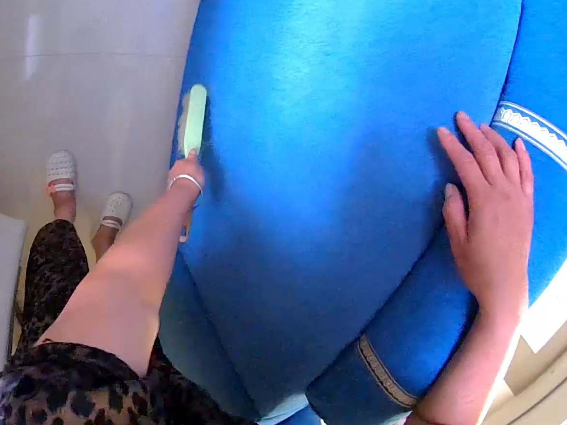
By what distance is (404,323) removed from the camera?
1.045 feet

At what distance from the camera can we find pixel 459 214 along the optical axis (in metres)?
0.225

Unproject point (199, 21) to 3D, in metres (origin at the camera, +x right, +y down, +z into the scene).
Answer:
(-0.185, -0.486, 0.624)

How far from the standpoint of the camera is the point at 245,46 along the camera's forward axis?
0.504 meters

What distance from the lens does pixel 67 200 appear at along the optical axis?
0.722m

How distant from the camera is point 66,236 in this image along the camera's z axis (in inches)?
22.95

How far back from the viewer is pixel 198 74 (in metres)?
0.659

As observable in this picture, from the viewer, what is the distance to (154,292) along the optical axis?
299mm

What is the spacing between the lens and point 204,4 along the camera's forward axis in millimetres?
599

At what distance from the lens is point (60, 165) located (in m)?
0.684

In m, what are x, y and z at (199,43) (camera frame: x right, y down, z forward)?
(-0.189, -0.425, 0.638)

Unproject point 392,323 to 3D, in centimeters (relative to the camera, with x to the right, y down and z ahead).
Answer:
(13.9, 13.3, 33.5)
